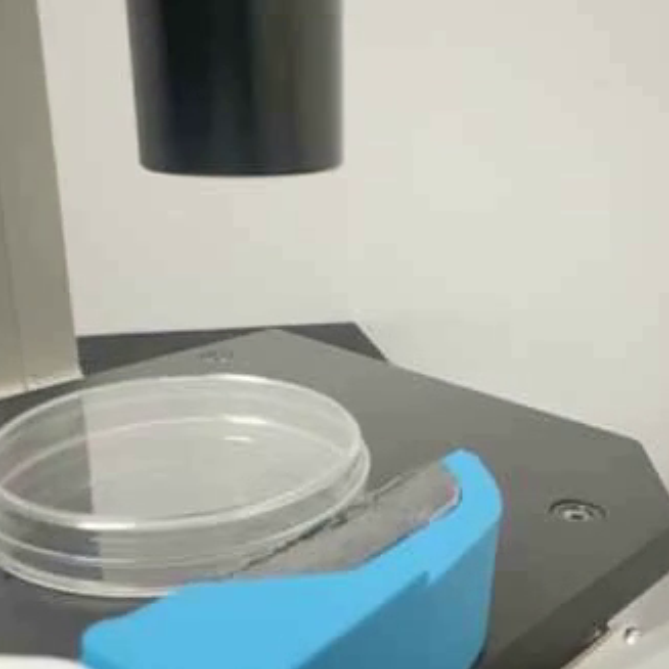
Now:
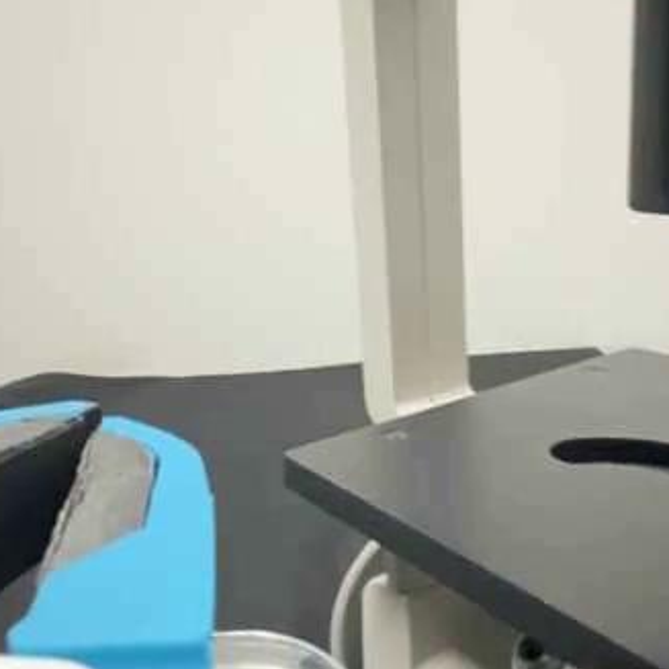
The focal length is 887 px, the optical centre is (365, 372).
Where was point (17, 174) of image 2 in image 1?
out of view
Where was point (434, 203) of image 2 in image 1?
[17, 152]
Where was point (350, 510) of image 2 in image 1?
out of view
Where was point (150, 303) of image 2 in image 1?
out of view
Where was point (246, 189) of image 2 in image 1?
out of view
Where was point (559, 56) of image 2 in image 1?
hidden
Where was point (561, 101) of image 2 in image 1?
hidden
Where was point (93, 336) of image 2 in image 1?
out of view
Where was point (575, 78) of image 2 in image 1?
hidden
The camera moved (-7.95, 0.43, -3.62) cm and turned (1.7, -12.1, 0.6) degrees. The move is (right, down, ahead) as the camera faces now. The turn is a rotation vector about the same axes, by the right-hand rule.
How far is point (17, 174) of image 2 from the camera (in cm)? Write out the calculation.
Same point in image 1: out of view, so can't triangulate
Depth by eye ≈ 107.1 cm
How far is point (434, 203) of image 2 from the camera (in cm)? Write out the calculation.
Same point in image 1: (17, 152)
Lens distortion: small
Without the rotation = (17, 152) rotated by (-1.7, 12.1, -0.6) degrees = (219, 194)
Parallax in x = 219 − 434 = -215 px
Pixels from centre = 219 − 365 = -146 px
Depth = (focal length × move right − pixels from centre × move ahead) ÷ parallax = (887 × (-7.95) − (-146) × (-3.62)) ÷ (-215) = (-7051.65 − 528.52) ÷ (-215) = -7580.17 ÷ (-215) = 35.3 cm
